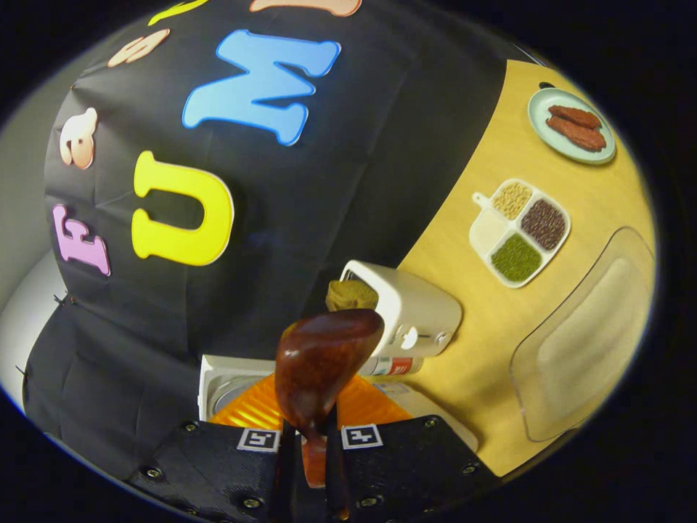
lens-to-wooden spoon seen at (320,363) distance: 69 mm
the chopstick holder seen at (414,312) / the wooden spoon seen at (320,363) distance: 255 mm
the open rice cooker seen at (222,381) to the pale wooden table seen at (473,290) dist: 430 mm
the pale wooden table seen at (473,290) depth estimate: 376 mm
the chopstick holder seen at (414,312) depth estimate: 300 mm
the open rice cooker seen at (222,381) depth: 240 mm
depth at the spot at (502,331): 295 mm
